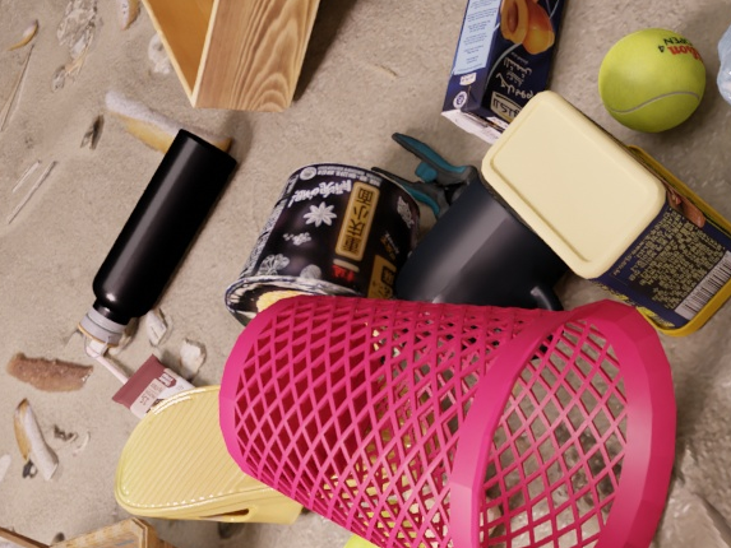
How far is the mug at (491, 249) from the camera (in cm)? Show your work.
Edges: (399, 269), (568, 269)
Physical size across the view: about 11.0 cm
Size in the image = 568 - 399 = 169 px
Focal length: about 1170 px
Depth = focal length * physical size / size in the image = 1170 * 11.0 / 169 = 76.2 cm
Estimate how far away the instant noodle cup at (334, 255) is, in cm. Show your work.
Edges: (227, 308), (417, 203)
Physical size across the view: about 15.9 cm
Size in the image = sqrt((417 - 227)^2 + (308 - 203)^2) = 217 px
Depth = focal length * physical size / size in the image = 1170 * 15.9 / 217 = 85.7 cm
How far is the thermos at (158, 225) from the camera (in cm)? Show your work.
Edges: (212, 144), (96, 341)
Physical size across the view: about 21.4 cm
Size in the image = sqrt((212 - 96)^2 + (341 - 144)^2) = 229 px
Depth = focal length * physical size / size in the image = 1170 * 21.4 / 229 = 109.3 cm
